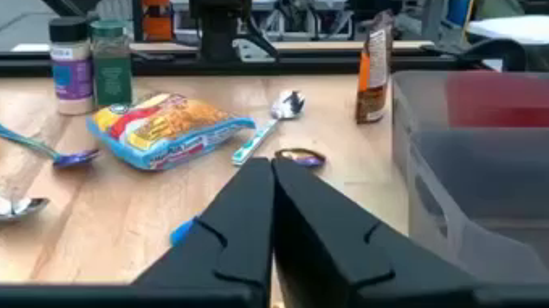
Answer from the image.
If a spotlight sweeping sideways lit the packet at (162, 131) first and then the jar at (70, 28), which way was it moving, left or right? Answer: Left
With a barrier placed midway between the packet at (162, 131) and the jar, which side of it in the image, left or right, would the arm reach to grab the packet at (162, 131)? Answer: Right
